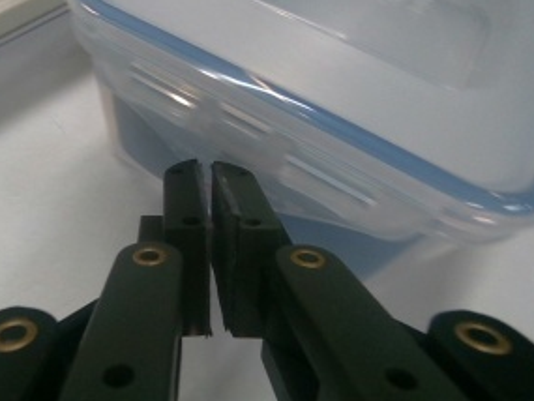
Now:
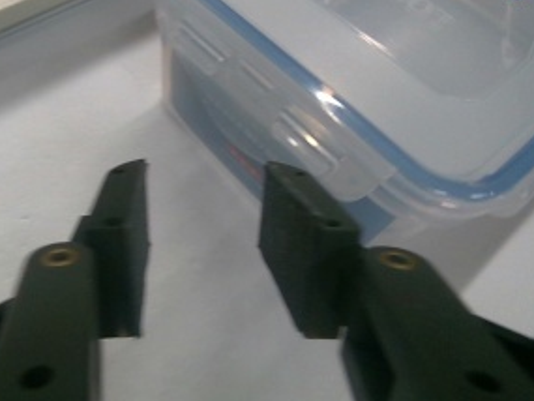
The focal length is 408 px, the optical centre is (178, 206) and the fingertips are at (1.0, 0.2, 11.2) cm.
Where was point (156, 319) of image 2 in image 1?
out of view
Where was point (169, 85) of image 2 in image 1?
[117, 131]
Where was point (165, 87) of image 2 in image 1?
[112, 133]
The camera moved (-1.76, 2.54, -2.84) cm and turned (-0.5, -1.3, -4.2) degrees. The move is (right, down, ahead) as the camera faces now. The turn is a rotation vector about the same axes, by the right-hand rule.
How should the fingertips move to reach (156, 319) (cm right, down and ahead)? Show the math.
Same point in image 1: out of view, so can't triangulate
Depth ≈ 13.7 cm
Right of the camera = (x − centre x) × depth ÷ focal length = (156 − 178) × 13.7 ÷ 408 = -0.7 cm
Down from the camera = (y − centre y) × depth ÷ focal length = (319 − 206) × 13.7 ÷ 408 = 3.8 cm
Offset = (right, down, depth) − fingertips = (-0.7, 3.8, 13.7) − (1.0, 0.2, 11.2) = (-1.7, 3.6, 2.5) cm
Would closing now pinch that exact spot? no
